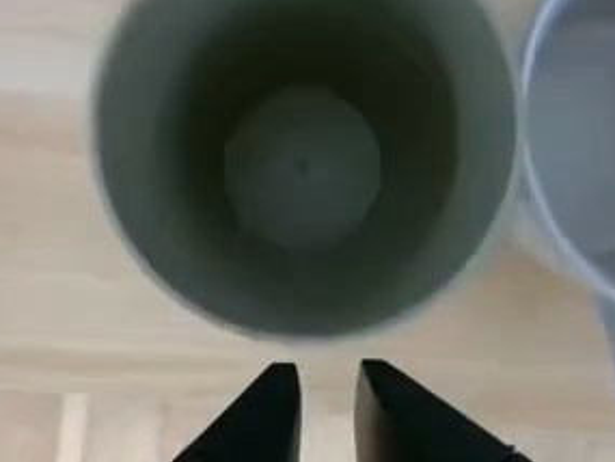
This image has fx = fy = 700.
[request] distance from the point at (361, 139) to the dark olive-brown cup at (303, 121) in inches?
[reply] 0.8
[request] distance from the point at (462, 100) to the point at (31, 46) in inches?
[reply] 6.7
[request] distance from the point at (542, 20) to the point at (244, 365) in inches?
[reply] 6.0
[request] distance from the point at (162, 417) to the point at (473, 460) in inches?
[reply] 9.6
